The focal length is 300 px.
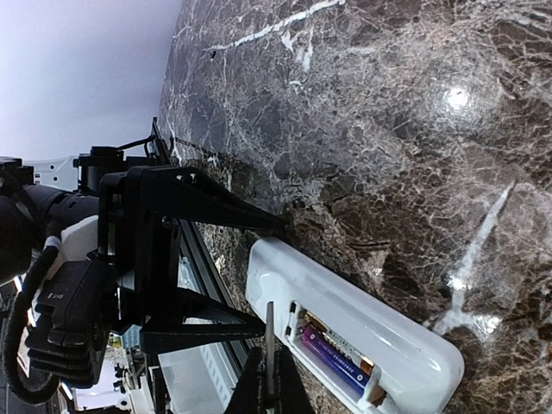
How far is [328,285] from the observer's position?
12.1 centimetres

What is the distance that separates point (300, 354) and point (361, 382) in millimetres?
37

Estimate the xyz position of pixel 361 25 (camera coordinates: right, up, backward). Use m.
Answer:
(0.044, 0.085, -0.116)

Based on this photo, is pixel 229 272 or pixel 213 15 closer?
pixel 229 272

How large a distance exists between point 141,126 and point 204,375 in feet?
1.765

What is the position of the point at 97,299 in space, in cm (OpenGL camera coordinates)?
(-6.7, -3.6, -9.9)

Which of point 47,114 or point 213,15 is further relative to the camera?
point 47,114

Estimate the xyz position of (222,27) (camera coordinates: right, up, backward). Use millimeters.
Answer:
(-48, 190, -269)

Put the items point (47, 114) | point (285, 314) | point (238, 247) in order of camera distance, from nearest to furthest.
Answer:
point (285, 314) → point (238, 247) → point (47, 114)

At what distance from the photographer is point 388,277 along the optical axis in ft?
0.360

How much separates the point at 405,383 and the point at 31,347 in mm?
124

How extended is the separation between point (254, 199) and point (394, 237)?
11.5cm

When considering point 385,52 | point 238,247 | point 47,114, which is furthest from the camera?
point 47,114

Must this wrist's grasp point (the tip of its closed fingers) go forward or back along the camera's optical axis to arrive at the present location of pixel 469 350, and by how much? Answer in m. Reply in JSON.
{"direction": "back", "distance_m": 0.018}

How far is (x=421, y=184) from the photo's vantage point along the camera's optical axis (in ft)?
0.319

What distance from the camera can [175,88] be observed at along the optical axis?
439mm

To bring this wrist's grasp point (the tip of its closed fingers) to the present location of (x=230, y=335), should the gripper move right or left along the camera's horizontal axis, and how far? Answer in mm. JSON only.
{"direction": "left", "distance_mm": 22}

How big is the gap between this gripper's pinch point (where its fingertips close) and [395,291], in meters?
0.055

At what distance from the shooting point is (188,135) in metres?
0.358

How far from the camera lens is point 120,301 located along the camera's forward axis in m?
0.154

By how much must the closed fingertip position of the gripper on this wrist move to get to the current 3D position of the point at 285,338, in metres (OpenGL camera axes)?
(0.008, -0.011, -0.040)

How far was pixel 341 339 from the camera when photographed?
0.348 feet

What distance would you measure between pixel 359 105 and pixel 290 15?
0.094 metres

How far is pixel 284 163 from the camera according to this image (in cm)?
17.4

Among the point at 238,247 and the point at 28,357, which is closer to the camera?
the point at 28,357

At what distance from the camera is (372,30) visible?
0.364ft

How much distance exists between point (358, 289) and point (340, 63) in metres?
0.106
